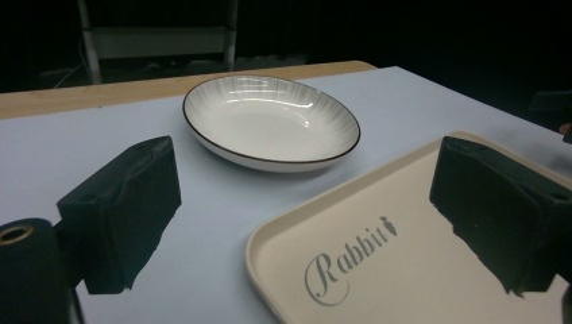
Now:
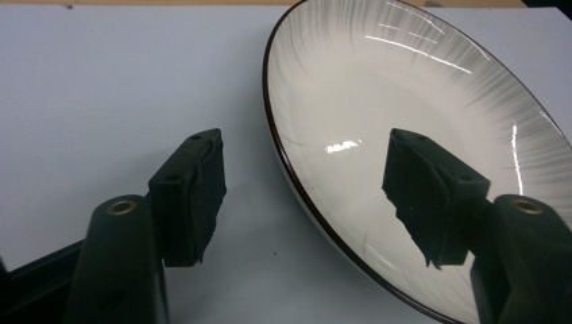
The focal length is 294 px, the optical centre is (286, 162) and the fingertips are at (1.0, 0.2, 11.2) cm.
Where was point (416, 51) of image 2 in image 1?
[273, 101]
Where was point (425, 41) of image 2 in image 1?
[278, 93]
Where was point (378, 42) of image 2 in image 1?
[253, 99]
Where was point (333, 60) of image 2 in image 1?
[228, 112]
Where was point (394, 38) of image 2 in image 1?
[261, 96]
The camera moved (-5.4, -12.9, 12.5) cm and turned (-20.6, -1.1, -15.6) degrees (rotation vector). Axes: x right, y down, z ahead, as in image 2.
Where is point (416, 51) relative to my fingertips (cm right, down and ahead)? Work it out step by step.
In image 1: (273, 101)
Lens distortion: small
Corrected for the turn = (273, 101) rotated by (20.6, 1.1, 15.6) degrees = (313, -23)
Shift in x = 313 − 416 = -103 px
Pixels from centre = 313 − 286 = 27 px
Depth = (focal length × move right − pixels from centre × move ahead) ÷ shift = (294 × (-5.4) − 27 × 12.5) ÷ (-103) = (-1587.6 − 337.5) ÷ (-103) = -1925.1 ÷ (-103) = 18.7 cm
Right of the camera = (x − centre x) × depth ÷ focal length = (416 − 286) × 18.7 ÷ 294 = 8.3 cm
Down from the camera = (y − centre y) × depth ÷ focal length = (51 − 162) × 18.7 ÷ 294 = -7.1 cm
Offset = (right, down, depth) − fingertips = (8.3, -7.1, 18.7) − (1.0, 0.2, 11.2) = (7.3, -7.3, 7.5) cm
Between the fingers? no
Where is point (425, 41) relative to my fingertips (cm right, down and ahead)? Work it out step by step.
In image 1: (278, 93)
Lens distortion: small
Corrected for the turn = (278, 93) rotated by (20.6, 1.1, 15.6) degrees = (321, -32)
Shift in x = 321 − 425 = -104 px
Pixels from centre = 321 − 286 = 35 px
Depth = (focal length × move right − pixels from centre × move ahead) ÷ shift = (294 × (-5.4) − 35 × 12.5) ÷ (-104) = (-1587.6 − 437.5) ÷ (-104) = -2025.1 ÷ (-104) = 19.5 cm
Right of the camera = (x − centre x) × depth ÷ focal length = (425 − 286) × 19.5 ÷ 294 = 9.2 cm
Down from the camera = (y − centre y) × depth ÷ focal length = (41 − 162) × 19.5 ÷ 294 = -8.0 cm
Offset = (right, down, depth) − fingertips = (9.2, -8.0, 19.5) − (1.0, 0.2, 11.2) = (8.2, -8.2, 8.3) cm
Between the fingers? no
